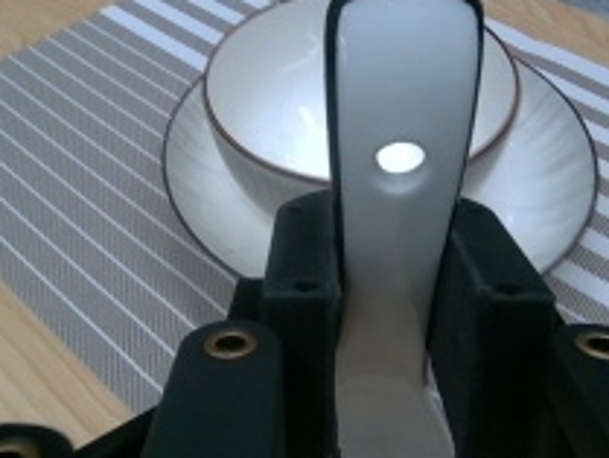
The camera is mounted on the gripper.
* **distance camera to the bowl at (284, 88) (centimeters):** 25.1
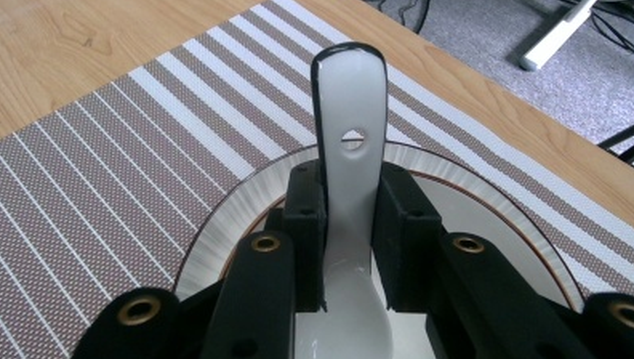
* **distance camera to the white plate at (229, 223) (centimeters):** 15.6
